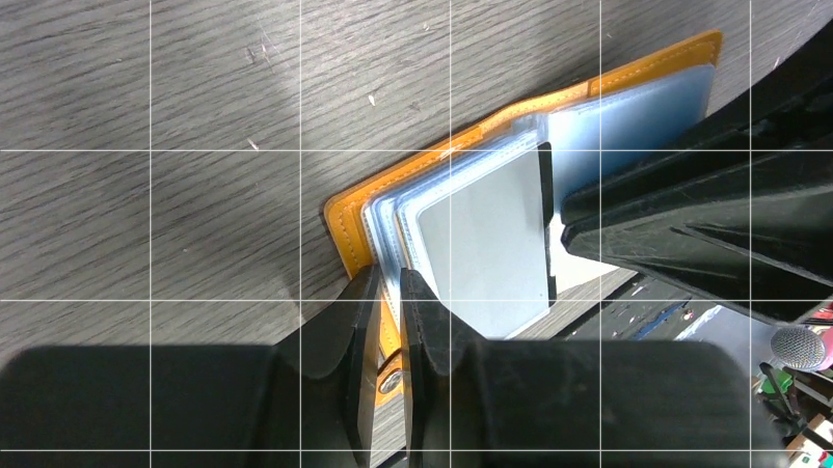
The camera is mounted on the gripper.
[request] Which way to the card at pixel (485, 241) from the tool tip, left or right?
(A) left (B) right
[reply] (B)
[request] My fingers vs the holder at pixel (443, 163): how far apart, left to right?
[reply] Right 1.8 centimetres.
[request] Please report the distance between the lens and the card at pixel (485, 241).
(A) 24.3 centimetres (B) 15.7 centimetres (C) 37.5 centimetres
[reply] (B)
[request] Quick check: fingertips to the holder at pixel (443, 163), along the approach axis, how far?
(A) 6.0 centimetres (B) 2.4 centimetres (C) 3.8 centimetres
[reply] (B)
